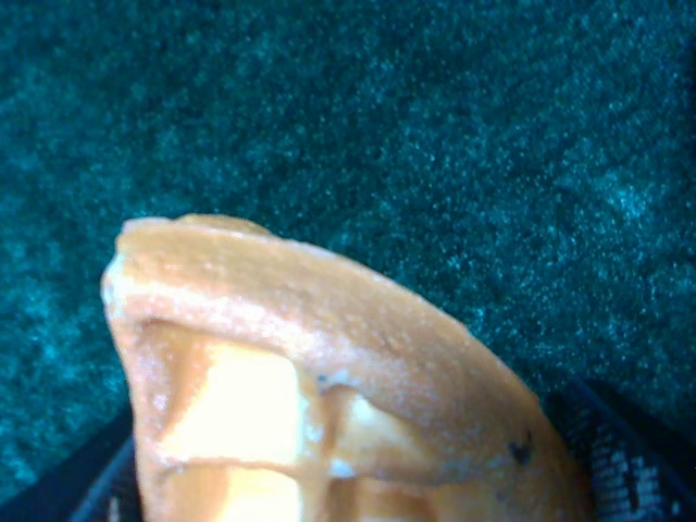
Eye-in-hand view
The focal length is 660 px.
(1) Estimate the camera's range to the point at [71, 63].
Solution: 13.3 cm
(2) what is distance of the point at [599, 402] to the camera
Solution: 9.8 cm
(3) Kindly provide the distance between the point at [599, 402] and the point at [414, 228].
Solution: 5.2 cm
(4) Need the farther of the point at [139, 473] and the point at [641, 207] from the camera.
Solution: the point at [641, 207]
